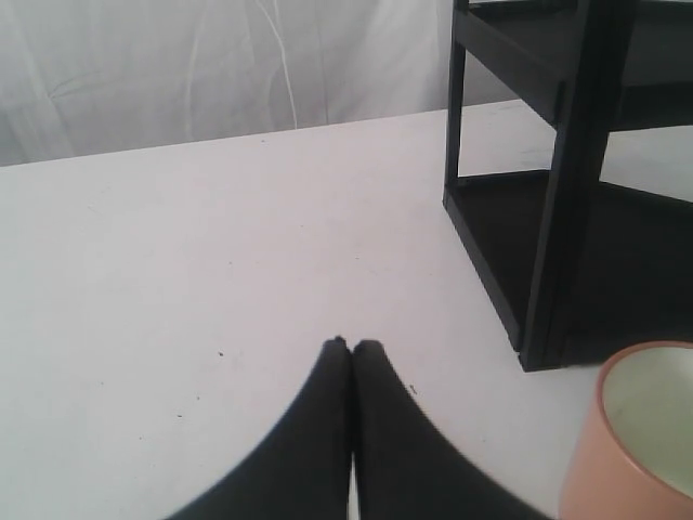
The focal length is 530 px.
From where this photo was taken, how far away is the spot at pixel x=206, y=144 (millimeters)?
The camera is 712 millimeters from the spot at pixel x=206, y=144.
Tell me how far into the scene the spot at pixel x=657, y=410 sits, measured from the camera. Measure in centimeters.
About 23.5 centimeters from the camera.
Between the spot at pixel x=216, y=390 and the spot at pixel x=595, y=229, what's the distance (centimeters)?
About 33.4 centimeters, straight-line.
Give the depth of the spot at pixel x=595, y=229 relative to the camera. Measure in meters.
0.457 meters, roughly.
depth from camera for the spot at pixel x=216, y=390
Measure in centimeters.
Approximately 32.9 centimeters.
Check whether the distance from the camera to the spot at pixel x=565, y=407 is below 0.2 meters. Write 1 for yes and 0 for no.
0
